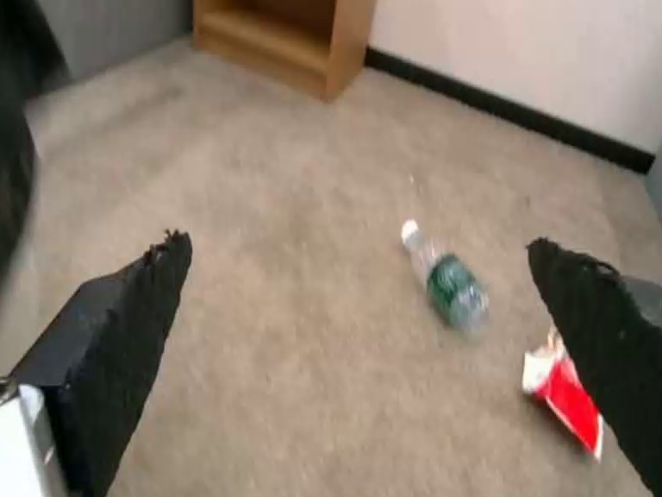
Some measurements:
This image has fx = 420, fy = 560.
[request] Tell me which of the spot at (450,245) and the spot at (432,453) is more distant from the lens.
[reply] spot at (450,245)
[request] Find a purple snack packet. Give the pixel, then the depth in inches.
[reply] Not in view
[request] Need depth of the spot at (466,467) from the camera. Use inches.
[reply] 18.3
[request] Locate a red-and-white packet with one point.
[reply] (565,395)
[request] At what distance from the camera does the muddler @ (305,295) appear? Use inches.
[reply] Muddler not visible
